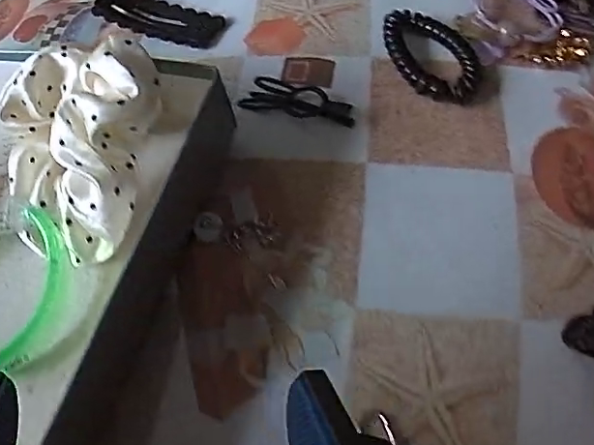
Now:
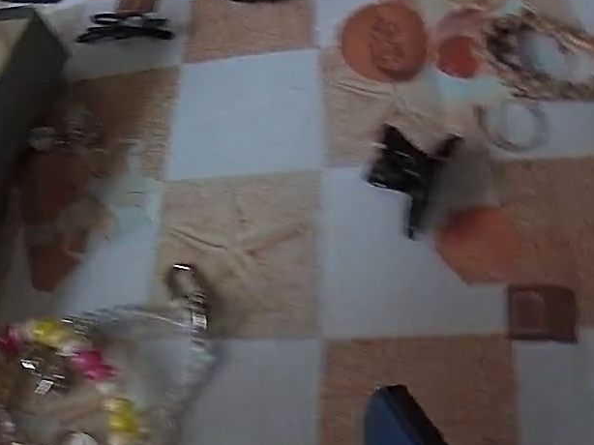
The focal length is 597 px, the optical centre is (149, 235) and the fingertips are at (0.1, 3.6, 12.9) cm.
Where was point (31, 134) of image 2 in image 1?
[196, 221]
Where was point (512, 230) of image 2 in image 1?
out of view
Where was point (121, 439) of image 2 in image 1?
out of view
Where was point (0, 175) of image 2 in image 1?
[163, 269]
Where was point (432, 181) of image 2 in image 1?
out of view
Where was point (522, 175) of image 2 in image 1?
out of view
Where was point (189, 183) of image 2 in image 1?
[383, 314]
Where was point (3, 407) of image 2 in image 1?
out of view
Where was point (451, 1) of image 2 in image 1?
out of view
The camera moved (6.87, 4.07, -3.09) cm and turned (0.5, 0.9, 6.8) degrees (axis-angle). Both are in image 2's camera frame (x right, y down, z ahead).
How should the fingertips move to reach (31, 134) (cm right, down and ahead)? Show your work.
Same point in image 1: (196, 221)
Lens distortion: small
With the camera's turn undone = (196, 221) rotated by (-0.5, -0.9, -6.8) degrees = (185, 221)
Shift in x = 185 - 31 = 154 px
Pixels from centre = 185 - 149 = 36 px
Depth = (focal length * move right - pixels from centre * move ahead) / shift = (597 * 6.87 - 36 * (-3.09)) / 154 = (4101.39 - (-111.24)) / 154 = 4212.63 / 154 = 27.4 cm
Right of the camera = (x - centre x) * depth / focal length = (31 - 149) * 27.4 / 597 = -5.4 cm
Down from the camera = (y - centre y) * depth / focal length = (134 - 235) * 27.4 / 597 = -4.6 cm
From the fingertips = (right, down, depth) - fingertips = (-5.4, -4.6, 27.4) - (0.1, 3.6, 12.9) = (-5.5, -8.2, 14.5) cm
Between the fingers? no
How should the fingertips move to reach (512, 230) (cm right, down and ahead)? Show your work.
Same point in image 1: out of view, so can't triangulate
Depth: about 17.7 cm
Right of the camera: about 12.4 cm
Down from the camera: about -0.2 cm
From the fingertips = (right, down, depth) - fingertips = (12.4, -0.2, 17.7) - (0.1, 3.6, 12.9) = (12.3, -3.8, 4.8) cm
Between the fingers? no
